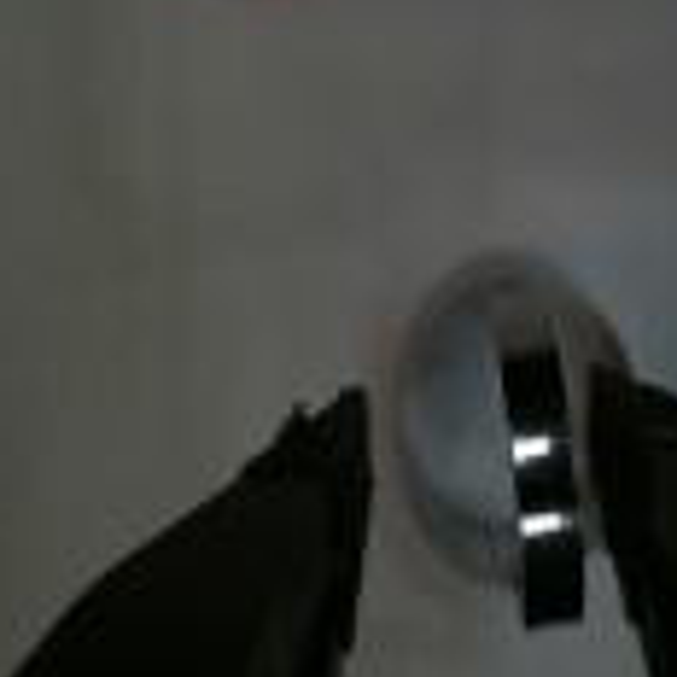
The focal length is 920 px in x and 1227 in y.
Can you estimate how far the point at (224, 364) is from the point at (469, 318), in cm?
6.5 centimeters

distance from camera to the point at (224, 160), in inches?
9.3 inches

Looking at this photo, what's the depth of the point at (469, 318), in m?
0.238 meters

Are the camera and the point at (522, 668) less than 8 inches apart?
no

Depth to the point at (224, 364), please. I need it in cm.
24.5 centimeters

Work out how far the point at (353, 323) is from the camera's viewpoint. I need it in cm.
24.1 centimeters

